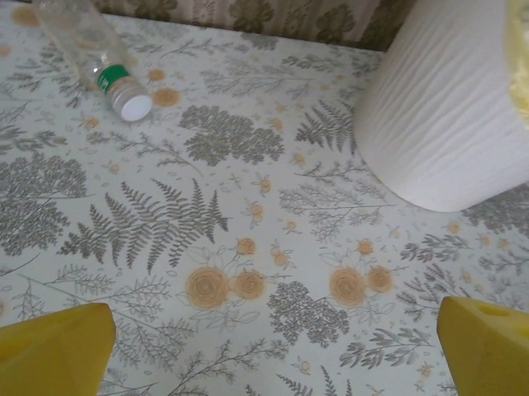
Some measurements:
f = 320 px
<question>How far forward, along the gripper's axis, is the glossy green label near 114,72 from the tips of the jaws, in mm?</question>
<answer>294 mm.</answer>
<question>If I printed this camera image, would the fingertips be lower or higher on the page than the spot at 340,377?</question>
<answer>Higher.</answer>
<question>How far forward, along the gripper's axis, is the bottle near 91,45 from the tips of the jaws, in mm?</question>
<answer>313 mm.</answer>
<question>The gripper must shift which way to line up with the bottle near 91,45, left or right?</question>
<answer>Left.</answer>
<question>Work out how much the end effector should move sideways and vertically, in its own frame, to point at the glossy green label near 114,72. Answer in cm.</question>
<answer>Left by 16.6 cm / up by 4.5 cm.</answer>
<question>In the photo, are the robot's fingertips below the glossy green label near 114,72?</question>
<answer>Yes.</answer>
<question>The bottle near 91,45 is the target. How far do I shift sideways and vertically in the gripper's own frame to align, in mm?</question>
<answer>Left by 194 mm / up by 70 mm.</answer>
